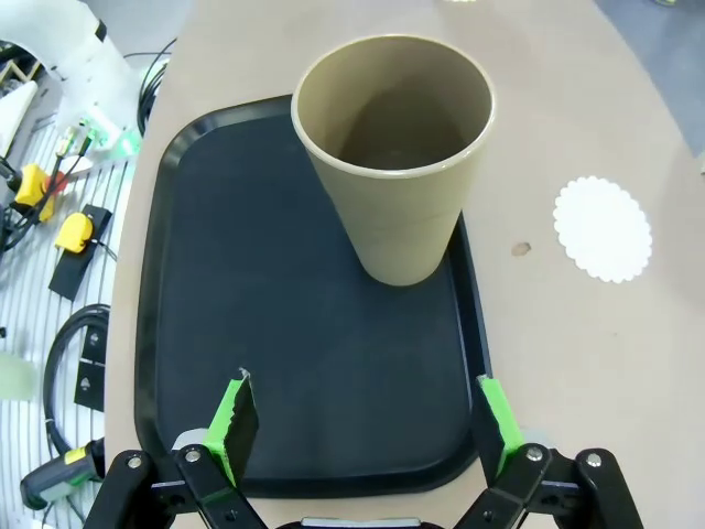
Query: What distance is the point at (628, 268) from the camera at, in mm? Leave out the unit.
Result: 271
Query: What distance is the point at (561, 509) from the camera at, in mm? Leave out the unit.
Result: 81
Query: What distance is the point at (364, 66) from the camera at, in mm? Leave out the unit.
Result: 176
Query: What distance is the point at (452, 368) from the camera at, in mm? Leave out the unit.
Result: 259
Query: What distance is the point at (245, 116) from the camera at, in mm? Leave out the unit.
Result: 358
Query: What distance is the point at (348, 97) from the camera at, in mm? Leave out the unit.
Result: 189
